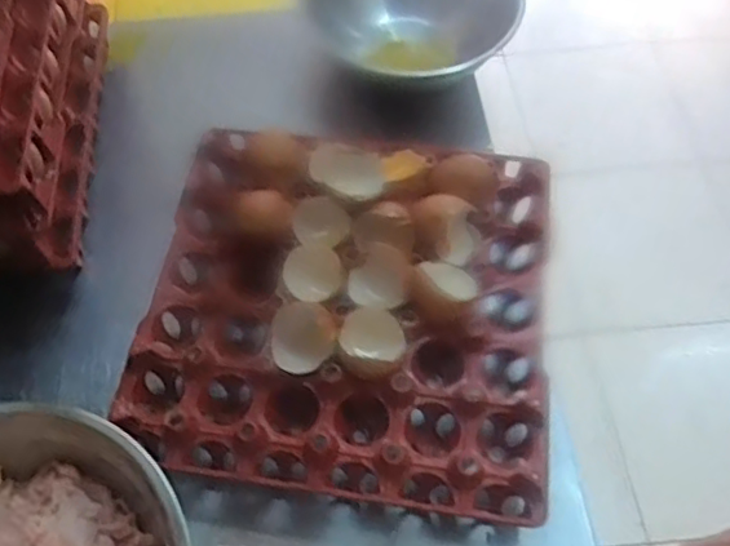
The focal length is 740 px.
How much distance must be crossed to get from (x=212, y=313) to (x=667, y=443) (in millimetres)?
1366

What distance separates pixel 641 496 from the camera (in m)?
1.613

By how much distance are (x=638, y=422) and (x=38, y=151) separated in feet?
4.672

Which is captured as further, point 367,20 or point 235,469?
point 367,20

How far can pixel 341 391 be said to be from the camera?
0.498 meters

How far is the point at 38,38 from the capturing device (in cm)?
53.8

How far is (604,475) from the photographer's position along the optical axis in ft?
5.288

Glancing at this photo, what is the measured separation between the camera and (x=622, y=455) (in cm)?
161.5

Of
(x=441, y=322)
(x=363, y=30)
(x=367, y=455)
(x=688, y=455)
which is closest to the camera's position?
(x=367, y=455)

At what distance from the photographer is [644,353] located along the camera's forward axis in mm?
1560

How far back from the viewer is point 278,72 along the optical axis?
0.660 meters

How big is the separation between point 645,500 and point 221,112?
133.7 centimetres

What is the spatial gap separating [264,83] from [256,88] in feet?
0.035

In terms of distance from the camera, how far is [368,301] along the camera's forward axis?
19.75 inches

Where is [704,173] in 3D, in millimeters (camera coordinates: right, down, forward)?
(805, -237, 1779)

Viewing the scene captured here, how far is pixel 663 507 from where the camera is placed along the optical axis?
1.622 m

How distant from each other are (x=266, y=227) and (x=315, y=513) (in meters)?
0.205

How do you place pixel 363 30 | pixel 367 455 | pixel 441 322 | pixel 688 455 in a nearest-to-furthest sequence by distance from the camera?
1. pixel 367 455
2. pixel 441 322
3. pixel 363 30
4. pixel 688 455

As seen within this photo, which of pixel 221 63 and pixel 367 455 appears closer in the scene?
pixel 367 455

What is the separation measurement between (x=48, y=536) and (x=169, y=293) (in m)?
0.178

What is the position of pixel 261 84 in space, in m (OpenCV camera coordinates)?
(-0.096, -0.175, 0.675)

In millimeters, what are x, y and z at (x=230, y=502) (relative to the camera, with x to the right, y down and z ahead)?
(-91, 155, 497)

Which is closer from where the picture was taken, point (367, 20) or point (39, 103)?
point (39, 103)
